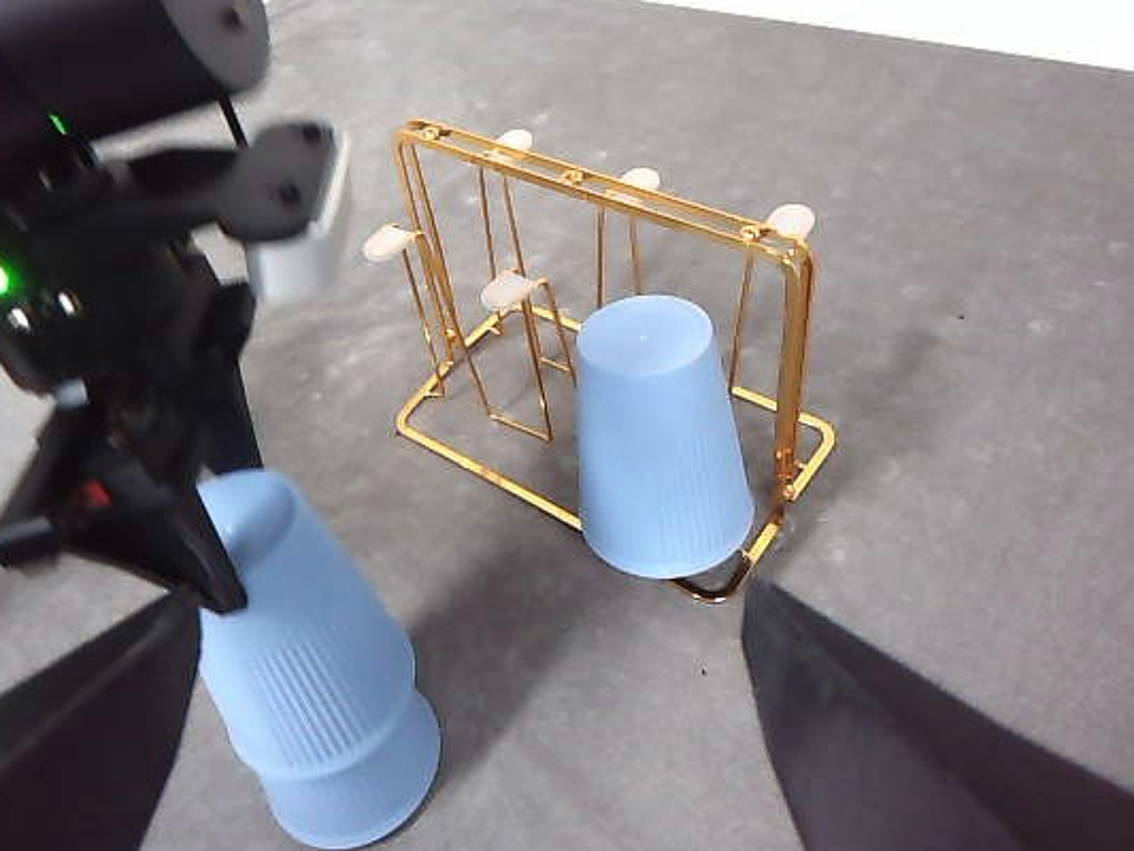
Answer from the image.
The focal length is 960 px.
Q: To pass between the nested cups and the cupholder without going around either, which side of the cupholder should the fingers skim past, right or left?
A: left
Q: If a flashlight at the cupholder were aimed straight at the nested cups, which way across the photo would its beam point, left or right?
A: left
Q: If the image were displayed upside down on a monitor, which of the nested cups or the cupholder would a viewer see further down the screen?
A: the cupholder
